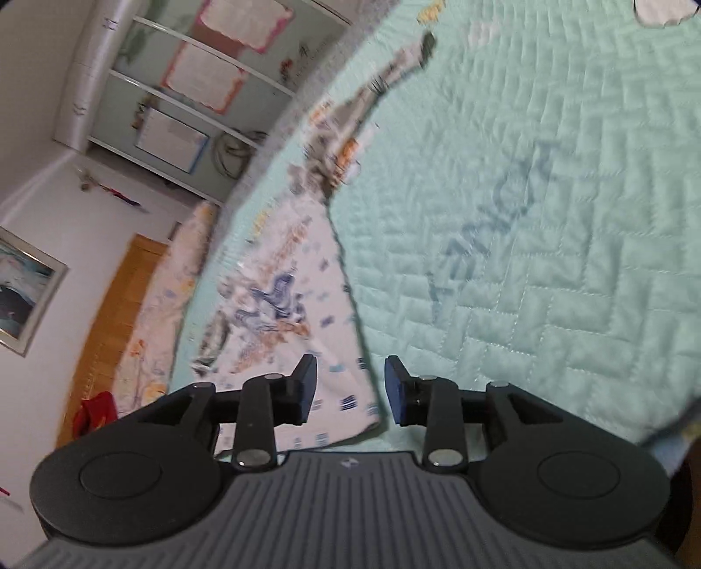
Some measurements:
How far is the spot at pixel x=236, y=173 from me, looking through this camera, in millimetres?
Somewhere near 2662 mm.
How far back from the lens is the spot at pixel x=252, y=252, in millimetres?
Around 633 mm.
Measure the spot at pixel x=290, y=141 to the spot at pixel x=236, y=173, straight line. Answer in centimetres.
That's roughly 204.4 cm.
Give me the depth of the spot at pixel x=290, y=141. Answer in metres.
Its depth is about 0.888 m.
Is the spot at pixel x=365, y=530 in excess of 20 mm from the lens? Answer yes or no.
yes
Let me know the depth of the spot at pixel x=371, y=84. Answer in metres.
Approximately 0.420 m.
